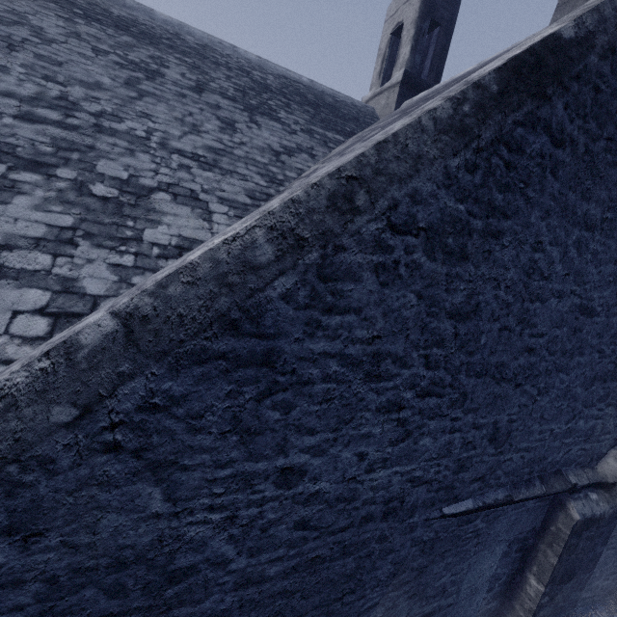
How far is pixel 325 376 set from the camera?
2006 millimetres

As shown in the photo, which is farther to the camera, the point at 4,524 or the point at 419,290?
the point at 419,290

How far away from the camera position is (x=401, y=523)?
2854 millimetres

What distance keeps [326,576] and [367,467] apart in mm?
1066

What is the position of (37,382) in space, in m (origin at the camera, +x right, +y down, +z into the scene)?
(-1.23, 0.34, 1.40)

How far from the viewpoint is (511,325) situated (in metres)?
2.73

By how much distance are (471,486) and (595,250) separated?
8.72 ft

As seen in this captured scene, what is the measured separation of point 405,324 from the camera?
2.18 m

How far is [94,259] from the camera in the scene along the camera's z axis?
3012 mm

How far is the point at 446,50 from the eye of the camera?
8000mm

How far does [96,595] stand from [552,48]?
453cm

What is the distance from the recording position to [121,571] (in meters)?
1.77

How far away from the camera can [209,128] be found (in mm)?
4883

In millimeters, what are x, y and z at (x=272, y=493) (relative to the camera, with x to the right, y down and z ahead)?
(-244, 1244, 2078)

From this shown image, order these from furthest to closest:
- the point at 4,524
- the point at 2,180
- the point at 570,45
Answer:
the point at 2,180 → the point at 570,45 → the point at 4,524

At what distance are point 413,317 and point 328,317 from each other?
694 mm

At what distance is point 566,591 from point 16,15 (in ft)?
37.7

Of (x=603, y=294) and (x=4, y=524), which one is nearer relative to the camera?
(x=4, y=524)

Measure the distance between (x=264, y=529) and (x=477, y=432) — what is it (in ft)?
6.96

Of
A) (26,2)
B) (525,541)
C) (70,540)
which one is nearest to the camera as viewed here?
(70,540)

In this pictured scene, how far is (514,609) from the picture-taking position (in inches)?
177

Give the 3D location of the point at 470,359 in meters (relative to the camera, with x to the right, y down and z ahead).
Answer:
(1.38, 0.43, 2.61)

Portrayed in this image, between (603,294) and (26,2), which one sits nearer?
(603,294)
